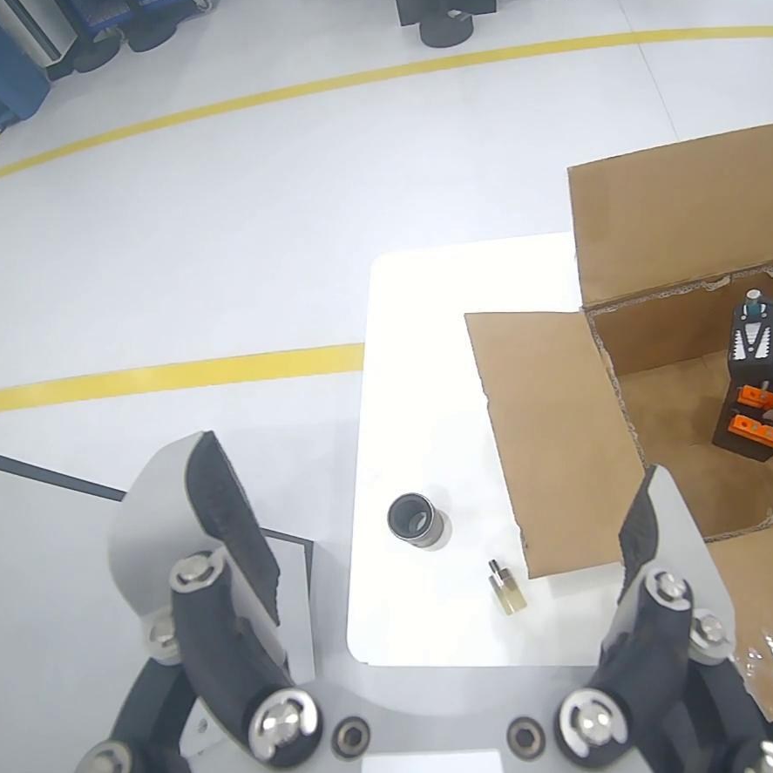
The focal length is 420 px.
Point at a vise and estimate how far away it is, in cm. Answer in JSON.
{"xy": [747, 428], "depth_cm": 42.8}
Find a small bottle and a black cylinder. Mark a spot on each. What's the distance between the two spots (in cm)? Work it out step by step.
Small bottle: pixel (507, 592), depth ≈ 46.5 cm
Black cylinder: pixel (417, 523), depth ≈ 44.7 cm
Offset across the image ≈ 12.9 cm
Depth offset = 46.5 − 44.7 = 1.8 cm
Distance = √(offset across the image² + depth offset²) = √(12.9² + 1.8²) = 13.0 cm
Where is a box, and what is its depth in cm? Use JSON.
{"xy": [732, 213], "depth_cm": 34.9}
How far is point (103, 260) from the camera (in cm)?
160.6
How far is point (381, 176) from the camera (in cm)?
159.1
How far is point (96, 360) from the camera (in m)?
1.434
